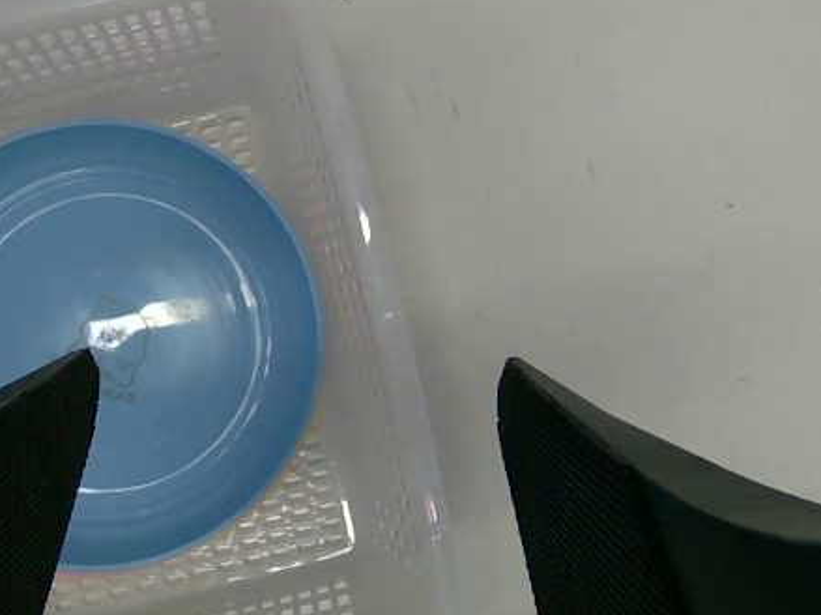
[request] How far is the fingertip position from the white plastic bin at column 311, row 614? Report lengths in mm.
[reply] about 284 mm
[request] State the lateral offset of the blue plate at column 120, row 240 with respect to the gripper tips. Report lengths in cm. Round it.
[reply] left 9 cm
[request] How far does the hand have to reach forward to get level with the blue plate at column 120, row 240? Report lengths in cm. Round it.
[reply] about 15 cm
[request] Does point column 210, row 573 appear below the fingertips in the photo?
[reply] yes
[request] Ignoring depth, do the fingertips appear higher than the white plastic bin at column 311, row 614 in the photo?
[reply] yes
